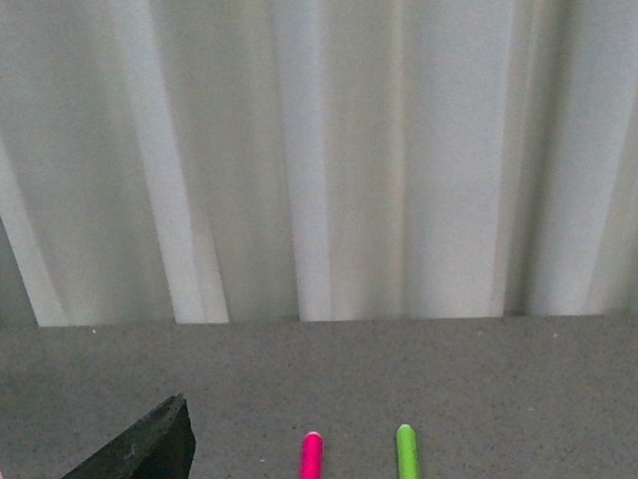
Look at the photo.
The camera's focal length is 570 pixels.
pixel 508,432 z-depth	47.5 cm
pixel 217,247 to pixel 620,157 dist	42.8 cm
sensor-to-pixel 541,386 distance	52.9 cm
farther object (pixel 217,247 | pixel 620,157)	pixel 217,247
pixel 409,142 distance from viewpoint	59.1 cm
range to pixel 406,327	64.1 cm
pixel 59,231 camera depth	63.7 cm
